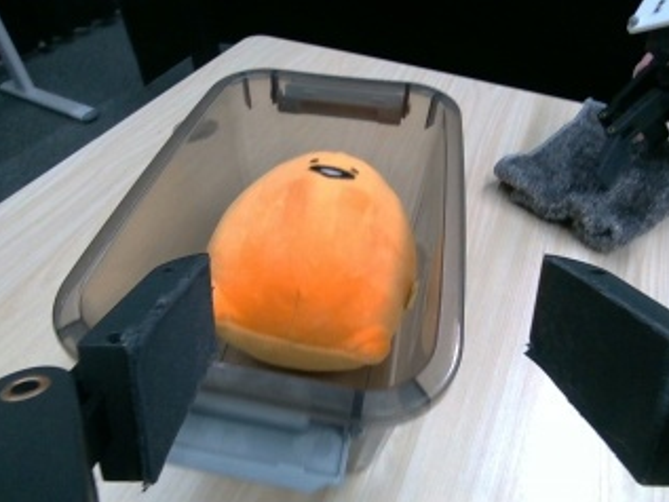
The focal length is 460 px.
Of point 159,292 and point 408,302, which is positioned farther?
point 408,302

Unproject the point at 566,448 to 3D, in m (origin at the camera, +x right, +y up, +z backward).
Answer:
(0.139, -0.118, -0.272)

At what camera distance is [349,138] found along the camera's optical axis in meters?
0.34

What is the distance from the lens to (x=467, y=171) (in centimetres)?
45.4

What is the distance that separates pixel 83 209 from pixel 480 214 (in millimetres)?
357

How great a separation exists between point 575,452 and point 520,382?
0.162 feet

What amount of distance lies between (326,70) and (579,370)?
0.58m

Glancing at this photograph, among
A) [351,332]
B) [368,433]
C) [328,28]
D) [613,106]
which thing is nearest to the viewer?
[368,433]

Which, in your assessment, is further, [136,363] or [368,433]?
[368,433]

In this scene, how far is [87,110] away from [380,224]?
6.024ft

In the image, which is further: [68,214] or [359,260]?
[68,214]

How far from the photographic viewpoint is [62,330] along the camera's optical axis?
0.567 ft

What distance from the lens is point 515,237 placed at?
392 millimetres

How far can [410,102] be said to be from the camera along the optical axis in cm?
31.2

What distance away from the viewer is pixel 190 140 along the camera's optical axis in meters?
0.27

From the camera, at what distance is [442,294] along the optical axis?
18.8 cm

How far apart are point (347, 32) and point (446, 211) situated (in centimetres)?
143.5

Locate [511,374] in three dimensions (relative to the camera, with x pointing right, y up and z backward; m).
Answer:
(0.118, -0.082, -0.305)

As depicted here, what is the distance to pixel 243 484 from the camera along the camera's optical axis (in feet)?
0.84

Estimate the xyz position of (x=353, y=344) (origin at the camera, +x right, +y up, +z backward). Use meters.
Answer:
(0.010, -0.049, -0.239)

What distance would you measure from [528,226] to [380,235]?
20.1cm

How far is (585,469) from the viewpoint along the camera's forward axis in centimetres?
26.4

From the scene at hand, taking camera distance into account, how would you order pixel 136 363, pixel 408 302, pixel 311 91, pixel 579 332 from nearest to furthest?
pixel 136 363 → pixel 579 332 → pixel 408 302 → pixel 311 91
